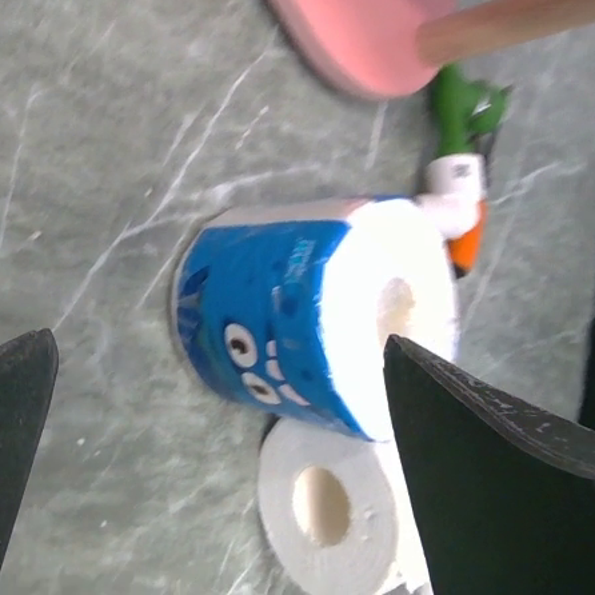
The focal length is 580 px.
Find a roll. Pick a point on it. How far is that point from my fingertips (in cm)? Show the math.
Where the fingertips would meet: at (217, 346), depth ≈ 14.9 cm
Roll: at (307, 278), depth ≈ 22.8 cm
Ahead = object depth − fingertip depth = 22.8 − 14.9 = 7.9 cm
Right of the fingertips ≈ 3.2 cm
Down from the fingertips ≈ -1.8 cm
Total distance = √(ahead² + right² + down²) = √(7.9² + 3.2² + (-1.8)²) = 8.7 cm
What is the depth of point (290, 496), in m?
0.325
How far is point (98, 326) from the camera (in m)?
0.278
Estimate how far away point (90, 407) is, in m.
0.276
